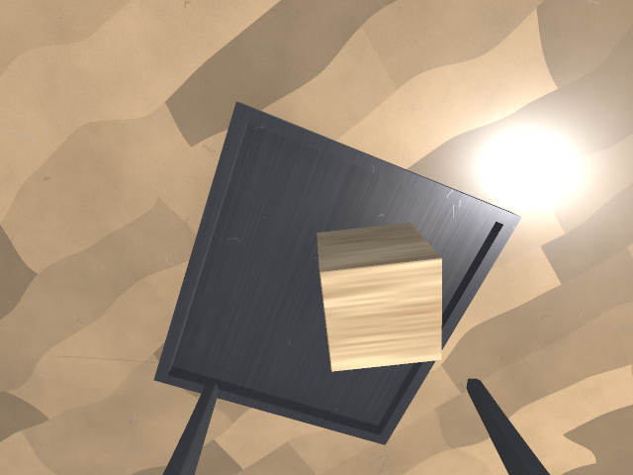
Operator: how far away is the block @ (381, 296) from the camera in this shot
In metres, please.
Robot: The camera is 0.151 meters from the block @ (381, 296).
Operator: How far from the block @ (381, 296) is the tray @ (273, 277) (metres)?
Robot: 0.073 meters
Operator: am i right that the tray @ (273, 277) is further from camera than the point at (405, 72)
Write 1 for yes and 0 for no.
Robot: 1
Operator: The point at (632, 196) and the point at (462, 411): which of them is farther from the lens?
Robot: That's the point at (462, 411).
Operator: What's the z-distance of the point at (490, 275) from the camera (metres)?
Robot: 0.209 meters or so.
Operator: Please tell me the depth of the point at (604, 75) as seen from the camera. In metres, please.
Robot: Approximately 0.174 meters.
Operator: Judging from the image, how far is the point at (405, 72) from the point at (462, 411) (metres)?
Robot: Straight line: 0.216 meters.
